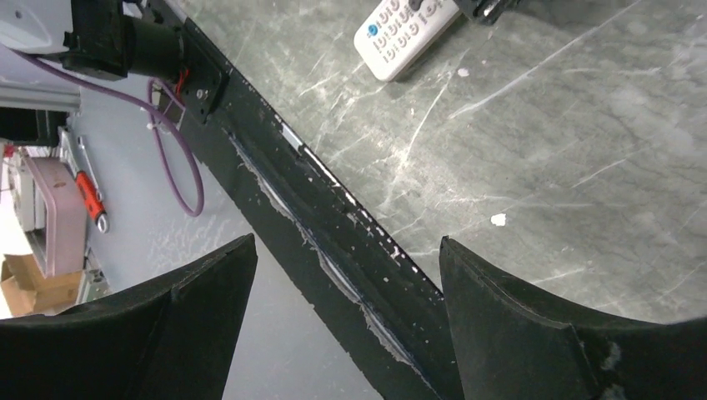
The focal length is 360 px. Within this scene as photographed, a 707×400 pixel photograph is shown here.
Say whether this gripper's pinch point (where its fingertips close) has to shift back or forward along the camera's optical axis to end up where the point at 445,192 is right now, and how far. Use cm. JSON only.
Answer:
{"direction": "forward", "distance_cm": 12.2}

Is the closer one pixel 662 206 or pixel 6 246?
pixel 662 206

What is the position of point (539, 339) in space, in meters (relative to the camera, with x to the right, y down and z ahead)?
(0.032, 0.026, 0.065)

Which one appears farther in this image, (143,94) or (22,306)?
(22,306)

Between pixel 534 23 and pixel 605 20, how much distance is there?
3.8 centimetres

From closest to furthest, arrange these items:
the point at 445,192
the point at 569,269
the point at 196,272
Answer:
1. the point at 196,272
2. the point at 569,269
3. the point at 445,192

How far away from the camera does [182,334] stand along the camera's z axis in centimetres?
8.7

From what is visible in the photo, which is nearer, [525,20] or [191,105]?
[525,20]

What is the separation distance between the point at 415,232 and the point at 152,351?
0.231m

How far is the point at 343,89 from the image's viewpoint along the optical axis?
317 millimetres

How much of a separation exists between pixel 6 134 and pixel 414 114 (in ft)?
2.605

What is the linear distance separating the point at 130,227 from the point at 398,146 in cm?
50.7

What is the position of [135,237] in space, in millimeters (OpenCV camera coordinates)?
(-360, 62, 576)

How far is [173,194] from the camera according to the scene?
1.619 feet

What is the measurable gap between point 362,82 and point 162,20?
1.070 feet

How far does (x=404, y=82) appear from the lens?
283 millimetres

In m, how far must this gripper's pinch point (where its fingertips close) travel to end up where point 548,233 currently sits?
0.153

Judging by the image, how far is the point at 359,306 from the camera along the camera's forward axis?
322 mm

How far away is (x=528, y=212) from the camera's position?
239 mm

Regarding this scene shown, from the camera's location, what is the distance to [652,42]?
7.69 inches

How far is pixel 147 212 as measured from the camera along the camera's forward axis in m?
0.545

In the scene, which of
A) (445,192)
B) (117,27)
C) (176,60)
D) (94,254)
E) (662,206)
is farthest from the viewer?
(94,254)

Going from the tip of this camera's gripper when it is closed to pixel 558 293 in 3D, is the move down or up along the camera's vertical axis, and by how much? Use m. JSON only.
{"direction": "down", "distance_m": 0.043}

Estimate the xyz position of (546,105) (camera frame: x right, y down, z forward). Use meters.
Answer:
(0.118, -0.059, 0.227)

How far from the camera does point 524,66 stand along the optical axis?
233 millimetres

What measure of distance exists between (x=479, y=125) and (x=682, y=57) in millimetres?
110

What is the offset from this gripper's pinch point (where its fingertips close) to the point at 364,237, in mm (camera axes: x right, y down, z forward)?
(10, 15, 169)
